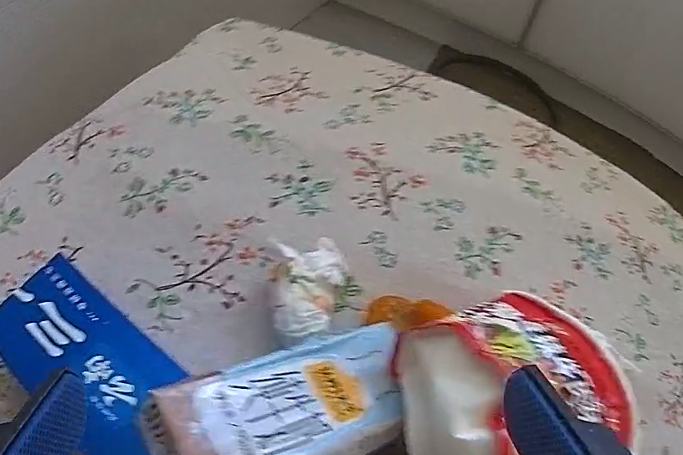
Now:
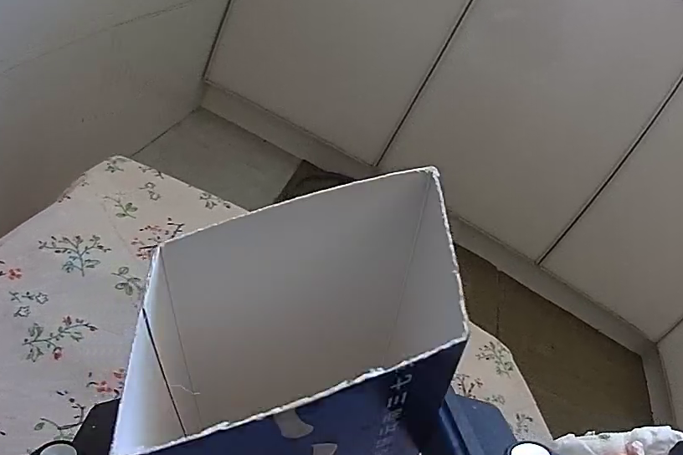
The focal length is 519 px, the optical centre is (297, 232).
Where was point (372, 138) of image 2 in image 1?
[512, 15]
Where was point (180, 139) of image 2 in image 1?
[311, 31]
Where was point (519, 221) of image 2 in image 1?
[673, 102]
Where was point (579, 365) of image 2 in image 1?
out of view
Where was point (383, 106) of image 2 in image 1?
out of view
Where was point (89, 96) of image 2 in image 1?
out of view
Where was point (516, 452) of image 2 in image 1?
on the gripper
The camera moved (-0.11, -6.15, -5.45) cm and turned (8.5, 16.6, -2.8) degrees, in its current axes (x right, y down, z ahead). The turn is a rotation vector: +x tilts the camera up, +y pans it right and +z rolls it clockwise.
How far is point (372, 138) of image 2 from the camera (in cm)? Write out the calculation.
Same point in image 1: (512, 15)
Lens distortion: too large to triangulate
Depth by eye ~ 98.5 cm
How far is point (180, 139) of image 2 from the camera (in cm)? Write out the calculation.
Same point in image 1: (311, 31)
Lens distortion: too large to triangulate
Depth by eye ~ 100.9 cm
